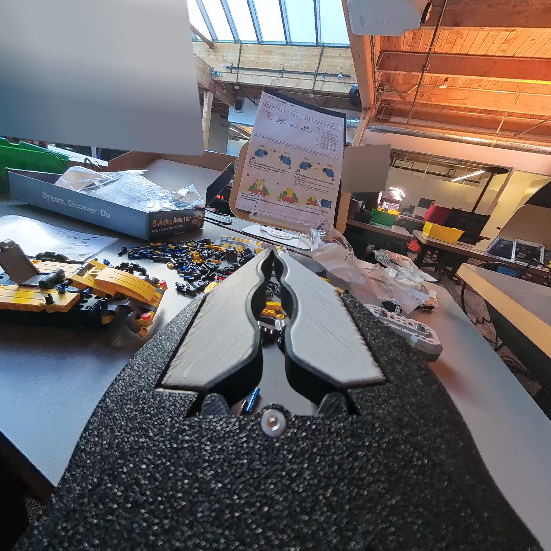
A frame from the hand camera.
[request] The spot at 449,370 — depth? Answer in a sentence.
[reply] The spot at 449,370 lies at roughly 0.30 m from the camera.
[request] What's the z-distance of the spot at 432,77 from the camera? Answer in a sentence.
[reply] In this image, the depth of the spot at 432,77 is roughly 4.67 m.
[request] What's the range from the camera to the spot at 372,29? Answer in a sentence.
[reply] In camera coordinates, the spot at 372,29 has a depth of 2.59 m.
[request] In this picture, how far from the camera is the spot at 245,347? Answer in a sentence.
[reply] The z-distance from the camera to the spot at 245,347 is 0.07 m.
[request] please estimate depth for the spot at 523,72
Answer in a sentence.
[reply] The scene depth at the spot at 523,72 is 3.72 m.
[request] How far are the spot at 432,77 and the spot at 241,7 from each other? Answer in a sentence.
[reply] In the real scene, the spot at 432,77 and the spot at 241,7 are separated by 4.28 m, point to point.
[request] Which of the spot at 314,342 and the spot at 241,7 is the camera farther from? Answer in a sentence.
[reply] When the spot at 314,342 and the spot at 241,7 are compared by camera distance, the farther is the spot at 241,7.
